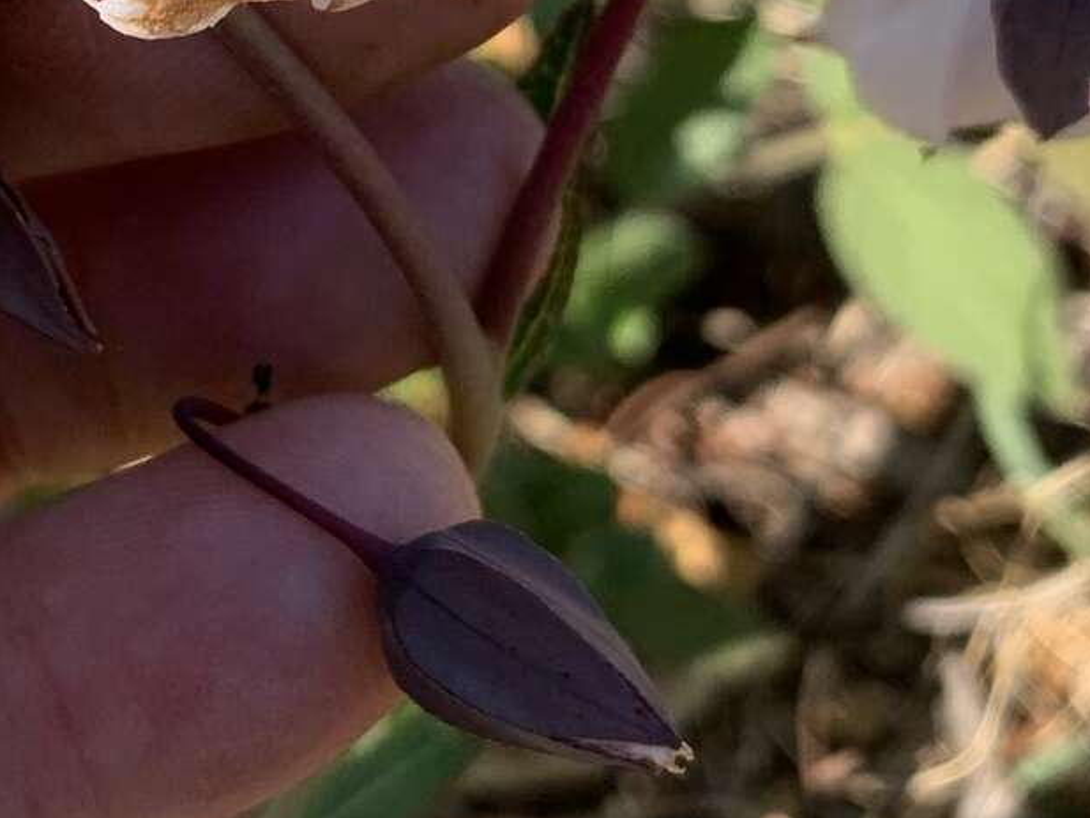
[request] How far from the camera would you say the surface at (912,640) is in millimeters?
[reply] 311 millimetres.
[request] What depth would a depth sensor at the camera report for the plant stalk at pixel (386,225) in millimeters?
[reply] 239 millimetres.
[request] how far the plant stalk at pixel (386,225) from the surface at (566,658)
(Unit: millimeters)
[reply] 25 millimetres.
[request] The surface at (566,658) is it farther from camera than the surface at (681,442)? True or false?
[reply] False.
